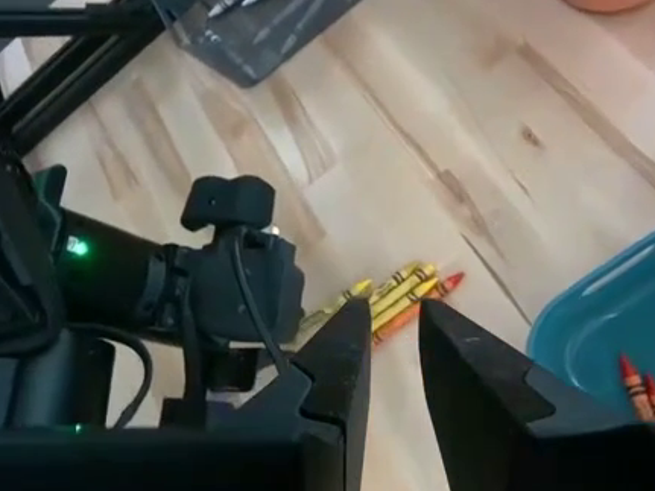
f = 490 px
Q: By how much does the camera's distance to pixel [47, 73] exceed its distance to pixel [359, 186]?
A: 19 cm
Q: please estimate depth for pixel [102, 312]
A: 26 cm
Q: which is deeper pixel [341, 126] or pixel [219, 389]
A: Pixel [341, 126]
Q: What's the depth of pixel [291, 61] in this frame?
A: 48 cm
Q: How far into the scene is pixel [274, 151], counting from the camera?
A: 46 cm
Q: Pixel [291, 61] from pixel [219, 389], distance?
A: 31 cm
